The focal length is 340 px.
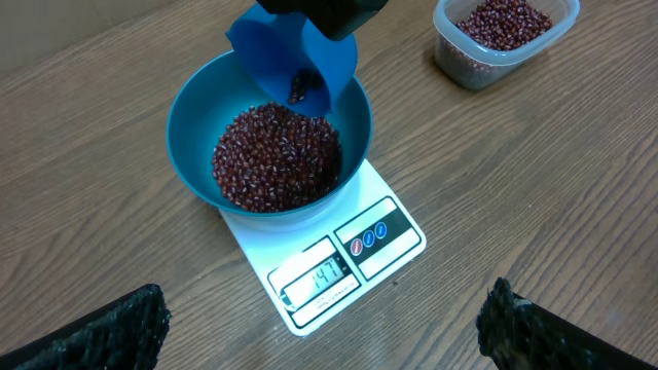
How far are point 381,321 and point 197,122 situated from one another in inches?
9.71

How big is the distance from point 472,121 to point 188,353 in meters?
0.384

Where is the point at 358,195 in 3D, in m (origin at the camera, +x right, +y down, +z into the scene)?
(0.028, 0.010, 0.331)

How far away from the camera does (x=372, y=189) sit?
0.335 m

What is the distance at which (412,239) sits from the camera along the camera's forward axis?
0.320 m

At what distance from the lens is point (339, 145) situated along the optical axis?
1.072ft

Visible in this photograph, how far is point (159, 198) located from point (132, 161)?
0.060 metres

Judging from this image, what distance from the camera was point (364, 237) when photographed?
317mm

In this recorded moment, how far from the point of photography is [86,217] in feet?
1.124

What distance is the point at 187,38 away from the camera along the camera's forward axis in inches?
17.67

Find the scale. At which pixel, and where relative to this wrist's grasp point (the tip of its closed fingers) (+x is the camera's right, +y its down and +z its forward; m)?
(348, 269), offset (0.017, 0.043, 0.211)

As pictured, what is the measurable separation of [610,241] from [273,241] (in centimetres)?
33.9

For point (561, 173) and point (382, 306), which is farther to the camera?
point (561, 173)

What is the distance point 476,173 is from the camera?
14.46 inches

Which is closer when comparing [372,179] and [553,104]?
[372,179]

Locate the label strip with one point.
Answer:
(372, 238)

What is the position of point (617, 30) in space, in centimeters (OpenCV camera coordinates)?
(40.0, -21.7, 46.1)

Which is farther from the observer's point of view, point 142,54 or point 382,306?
point 142,54

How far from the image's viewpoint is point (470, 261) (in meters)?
0.327
